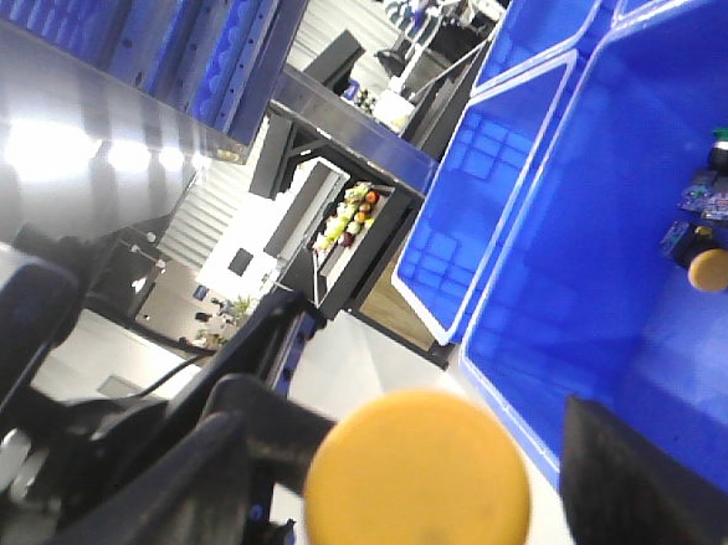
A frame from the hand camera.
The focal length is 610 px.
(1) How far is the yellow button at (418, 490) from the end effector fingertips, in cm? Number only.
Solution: 1.8
